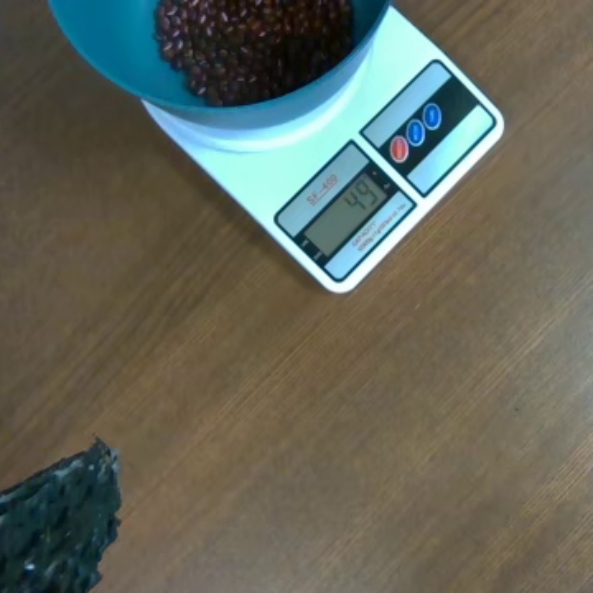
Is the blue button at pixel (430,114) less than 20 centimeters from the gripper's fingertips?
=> no
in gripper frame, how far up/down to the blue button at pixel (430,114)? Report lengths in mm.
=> 29 millimeters up
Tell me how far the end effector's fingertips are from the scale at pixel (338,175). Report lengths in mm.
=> approx. 248 millimeters
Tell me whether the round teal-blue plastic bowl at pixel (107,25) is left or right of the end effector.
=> left
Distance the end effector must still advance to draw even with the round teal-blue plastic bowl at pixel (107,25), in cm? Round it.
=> approx. 23 centimeters
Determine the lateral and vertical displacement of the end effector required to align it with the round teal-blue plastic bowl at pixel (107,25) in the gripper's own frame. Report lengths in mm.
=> 136 millimeters to the left, 78 millimeters up
